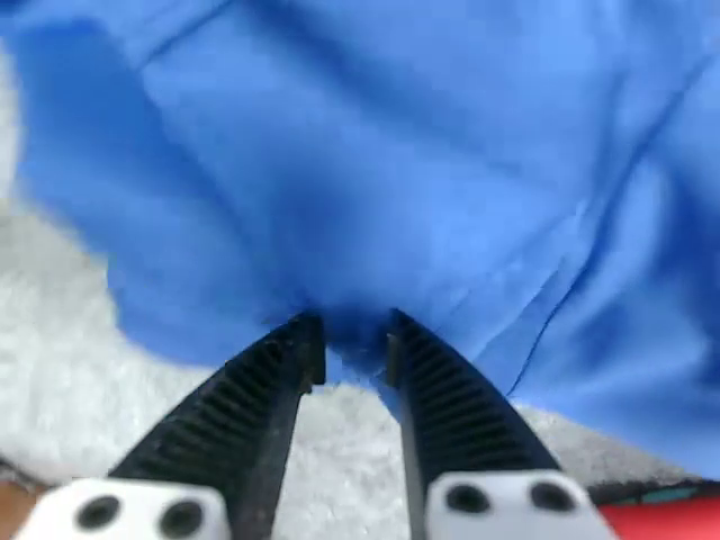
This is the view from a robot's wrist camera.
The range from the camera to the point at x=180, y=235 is 146 mm.
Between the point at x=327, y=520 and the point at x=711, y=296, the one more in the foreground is the point at x=711, y=296.
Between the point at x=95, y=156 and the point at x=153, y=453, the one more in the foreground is the point at x=153, y=453.
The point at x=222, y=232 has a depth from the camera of 145 mm.
